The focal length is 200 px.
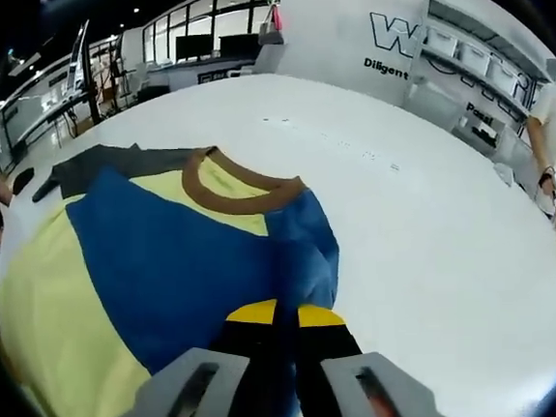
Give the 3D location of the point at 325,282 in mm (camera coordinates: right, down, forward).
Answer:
(27, 43, 111)

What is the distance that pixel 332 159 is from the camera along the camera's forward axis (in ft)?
0.84

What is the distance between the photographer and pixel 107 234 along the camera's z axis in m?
0.12

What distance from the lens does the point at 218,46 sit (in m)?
2.95

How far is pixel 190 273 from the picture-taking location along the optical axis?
0.12 meters

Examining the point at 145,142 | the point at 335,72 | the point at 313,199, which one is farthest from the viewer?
the point at 335,72

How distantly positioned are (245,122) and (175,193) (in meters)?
0.20

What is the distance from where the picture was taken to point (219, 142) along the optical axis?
0.27 metres

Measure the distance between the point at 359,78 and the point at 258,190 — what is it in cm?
249.7

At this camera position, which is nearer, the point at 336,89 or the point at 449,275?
the point at 449,275

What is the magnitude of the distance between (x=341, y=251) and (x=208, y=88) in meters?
0.66

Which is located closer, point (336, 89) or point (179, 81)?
point (336, 89)

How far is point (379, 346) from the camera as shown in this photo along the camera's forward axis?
9.9 centimetres

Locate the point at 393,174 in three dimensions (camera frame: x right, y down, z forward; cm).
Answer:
(15.7, -4.7, 24.6)

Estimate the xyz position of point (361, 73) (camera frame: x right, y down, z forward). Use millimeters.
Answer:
(960, -1586, 1863)

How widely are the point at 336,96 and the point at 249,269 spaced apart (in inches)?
24.82

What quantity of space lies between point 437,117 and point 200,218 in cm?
180.1

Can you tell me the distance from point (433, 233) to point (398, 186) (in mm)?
79

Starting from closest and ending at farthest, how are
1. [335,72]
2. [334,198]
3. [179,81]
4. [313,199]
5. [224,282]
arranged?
[224,282] < [313,199] < [334,198] < [179,81] < [335,72]

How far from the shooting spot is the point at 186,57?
6.500 ft

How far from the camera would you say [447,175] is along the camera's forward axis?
0.903 feet

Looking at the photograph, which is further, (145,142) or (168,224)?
(145,142)

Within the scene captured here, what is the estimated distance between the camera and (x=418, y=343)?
9.6 cm
